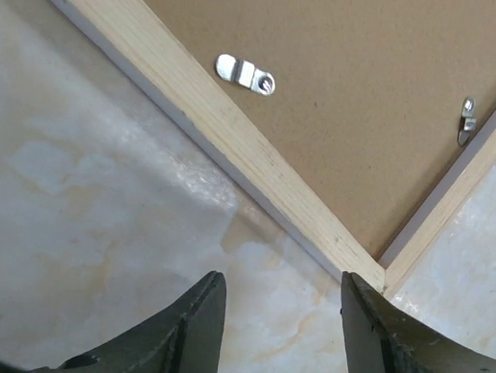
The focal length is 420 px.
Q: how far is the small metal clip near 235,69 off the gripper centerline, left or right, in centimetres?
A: Laterally, the small metal clip near 235,69 lies away from the gripper tips by 1.7 cm left.
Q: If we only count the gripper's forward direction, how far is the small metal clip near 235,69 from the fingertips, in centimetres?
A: In the pointing direction, the distance still to close between the jaws and the small metal clip near 235,69 is 5.3 cm.
